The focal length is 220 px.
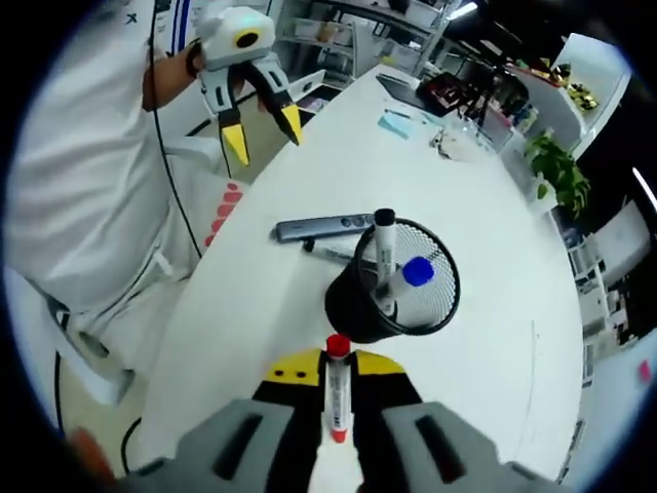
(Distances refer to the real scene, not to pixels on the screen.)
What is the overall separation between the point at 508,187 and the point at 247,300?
85.1 centimetres

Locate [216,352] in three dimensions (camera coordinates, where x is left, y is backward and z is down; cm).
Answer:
(11.2, -15.8, 9.8)

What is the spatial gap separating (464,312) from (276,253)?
0.260m

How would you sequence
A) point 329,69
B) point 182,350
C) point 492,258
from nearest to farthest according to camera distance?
1. point 182,350
2. point 492,258
3. point 329,69

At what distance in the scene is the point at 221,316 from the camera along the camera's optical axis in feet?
0.579

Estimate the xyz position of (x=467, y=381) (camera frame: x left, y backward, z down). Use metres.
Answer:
(-0.171, -0.206, 0.178)

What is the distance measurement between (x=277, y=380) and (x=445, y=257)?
15.2 cm

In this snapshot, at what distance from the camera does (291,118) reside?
8.44 inches

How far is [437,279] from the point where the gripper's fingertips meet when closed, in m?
0.087

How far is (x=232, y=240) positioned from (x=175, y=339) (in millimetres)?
124

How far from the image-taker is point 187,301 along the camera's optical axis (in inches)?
6.74

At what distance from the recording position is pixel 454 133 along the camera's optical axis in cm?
62.7

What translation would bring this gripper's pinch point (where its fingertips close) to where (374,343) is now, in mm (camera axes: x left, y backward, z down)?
(-26, -78, 45)

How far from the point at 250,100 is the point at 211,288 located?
2.319m

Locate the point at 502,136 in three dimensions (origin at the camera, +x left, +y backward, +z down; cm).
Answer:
(-79.0, -71.1, -53.0)

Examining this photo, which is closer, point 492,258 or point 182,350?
point 182,350

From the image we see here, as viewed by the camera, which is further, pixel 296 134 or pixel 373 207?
pixel 373 207

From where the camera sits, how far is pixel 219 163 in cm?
42.7

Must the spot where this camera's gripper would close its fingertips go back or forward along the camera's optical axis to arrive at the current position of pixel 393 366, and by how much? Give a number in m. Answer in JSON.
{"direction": "back", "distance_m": 0.045}

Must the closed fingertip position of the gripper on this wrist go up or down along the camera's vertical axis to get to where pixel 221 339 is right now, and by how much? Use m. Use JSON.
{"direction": "down", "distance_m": 0.031}

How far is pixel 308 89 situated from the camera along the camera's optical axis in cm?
67.0

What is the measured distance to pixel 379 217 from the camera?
141mm

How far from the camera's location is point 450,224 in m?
0.339

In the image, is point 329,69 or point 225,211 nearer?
point 225,211

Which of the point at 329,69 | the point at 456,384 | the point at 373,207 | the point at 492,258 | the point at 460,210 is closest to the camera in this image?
the point at 456,384

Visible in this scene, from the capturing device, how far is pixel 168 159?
305 mm

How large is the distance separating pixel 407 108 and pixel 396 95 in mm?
102
